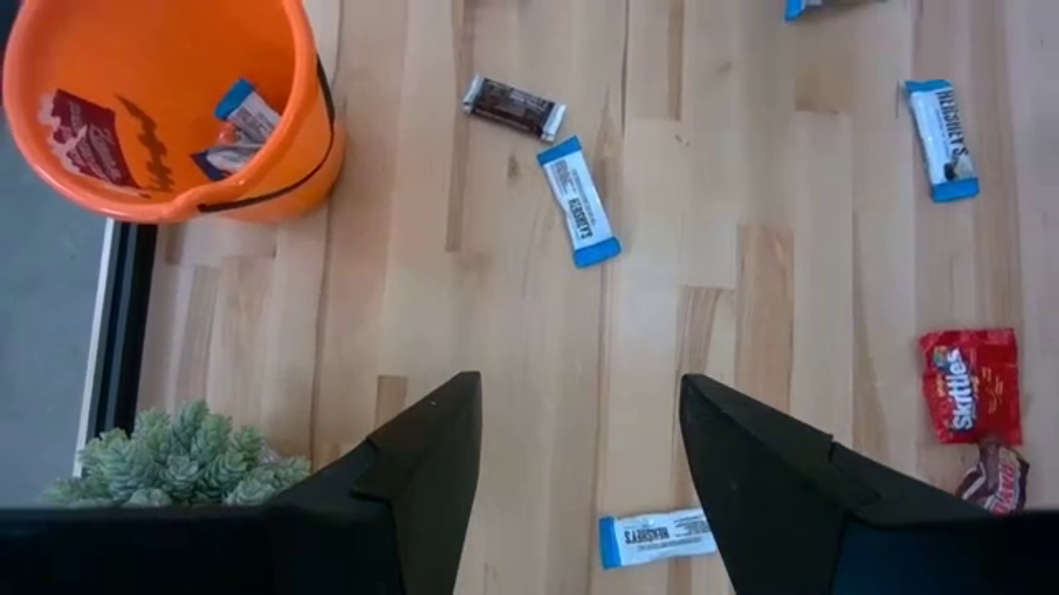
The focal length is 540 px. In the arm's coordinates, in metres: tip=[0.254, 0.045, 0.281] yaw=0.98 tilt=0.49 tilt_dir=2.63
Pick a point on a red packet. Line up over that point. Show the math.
Red packet: at (968, 356)
Spot straight below the gripper: (566, 383)
Gap right in the image ≈ 0.294 m
Gap up in the image ≈ 0.018 m
Image right, in the arm's axes = (cos(yaw), sin(yaw)) = (cos(0.98), sin(0.98)) = (0.557, 0.830)
Image up, in the arm's axes = (-sin(yaw), cos(yaw)) = (-0.830, 0.557)
Move = gap right × image right + gap up × image up = 0.294 × (0.557, 0.830) + 0.018 × (-0.830, 0.557) = (0.149, 0.254) m
Goal = tip + move = (0.254, 0.045) + (0.149, 0.254) = (0.403, 0.299) m
Length of the move = √(0.149² + 0.254²) = 0.294 m
Lined up before the move (within 0.02 m)? 0.294 ≥ 0.02, so no
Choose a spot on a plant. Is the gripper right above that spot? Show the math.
Plant: at (186, 461)
Spot straight below the gripper: (566, 383)
Gap right in the image ≈ -0.213 m
Gap up in the image ≈ -0.042 m
Image right, in the arm's axes = (cos(yaw), sin(yaw)) = (cos(0.98), sin(0.98)) = (0.557, 0.830)
Image up, in the arm's axes = (-sin(yaw), cos(yaw)) = (-0.830, 0.557)
Move = gap right × image right + gap up × image up = -0.213 × (0.557, 0.830) + (-0.042) × (-0.830, 0.557) = (-0.084, -0.200) m
Goal = tip + move = (0.254, 0.045) + (-0.084, -0.200) = (0.170, -0.155) m
Length of the move = √((-0.084)² + (-0.200)²) = 0.217 m
Lined up (within 0.02 m)? 0.217 ≥ 0.02, so no
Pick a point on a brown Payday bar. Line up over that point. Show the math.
Brown Payday bar: at (493, 99)
Spot straight below the gripper: (566, 383)
Gap right in the image ≈ -0.053 m
Gap up in the image ≈ 0.217 m
Image right, in the arm's axes = (cos(yaw), sin(yaw)) = (cos(0.98), sin(0.98)) = (0.557, 0.830)
Image up, in the arm's axes = (-sin(yaw), cos(yaw)) = (-0.830, 0.557)
Move = gap right × image right + gap up × image up = -0.053 × (0.557, 0.830) + 0.217 × (-0.830, 0.557) = (-0.210, 0.077) m
Goal = tip + move = (0.254, 0.045) + (-0.210, 0.077) = (0.044, 0.122) m
Length of the move = √((-0.210)² + 0.077²) = 0.224 m
Lined up before the move (within 0.02 m)? 0.224 ≥ 0.02, so no
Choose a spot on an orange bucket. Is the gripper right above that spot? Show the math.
Orange bucket: at (123, 66)
Spot straight below the gripper: (566, 383)
Gap right in the image ≈ -0.284 m
Gap up in the image ≈ 0.204 m
Image right, in the arm's axes = (cos(yaw), sin(yaw)) = (cos(0.98), sin(0.98)) = (0.557, 0.830)
Image up, in the arm's axes = (-sin(yaw), cos(yaw)) = (-0.830, 0.557)
Move = gap right × image right + gap up × image up = -0.284 × (0.557, 0.830) + 0.204 × (-0.830, 0.557) = (-0.328, -0.122) m
Goal = tip + move = (0.254, 0.045) + (-0.328, -0.122) = (-0.074, -0.077) m
Length of the move = √((-0.328)² + (-0.122)²) = 0.350 m
Lined up (within 0.02 m)? 0.350 ≥ 0.02, so no
